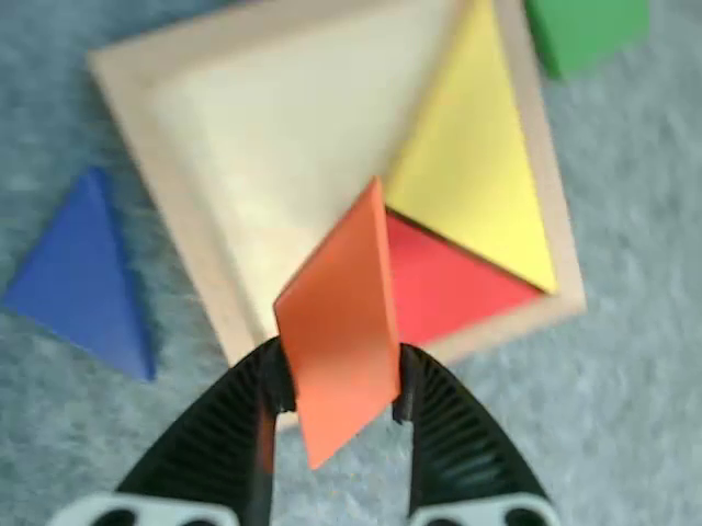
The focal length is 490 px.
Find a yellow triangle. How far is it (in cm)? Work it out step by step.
Position in the image: (462, 180)
Edge pixels: (392, 173), (524, 143)
Span in the image = √((524 - 392)² + (173 - 143)²) = 135 px
True span ≈ 4.4 cm
Depth = focal length · true span / span in the image = 490 · 4.4 / 135 = 16.0 cm
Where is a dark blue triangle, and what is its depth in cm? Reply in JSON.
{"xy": [71, 285], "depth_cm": 14.2}
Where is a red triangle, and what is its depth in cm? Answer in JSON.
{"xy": [446, 289], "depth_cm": 16.3}
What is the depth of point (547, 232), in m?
0.167
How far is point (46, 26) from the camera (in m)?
0.134
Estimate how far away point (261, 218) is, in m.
0.154
